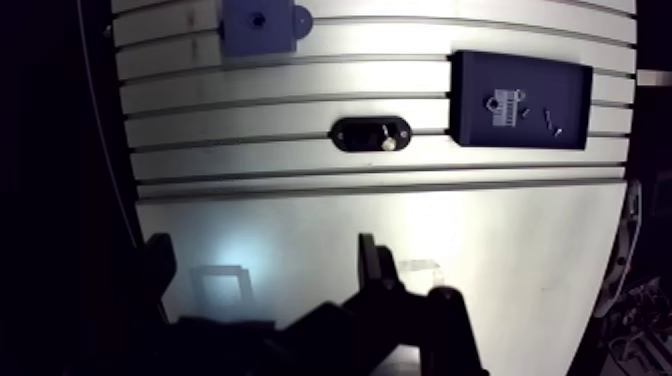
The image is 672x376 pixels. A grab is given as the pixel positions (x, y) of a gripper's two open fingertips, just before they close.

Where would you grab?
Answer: [[439, 98], [479, 97]]

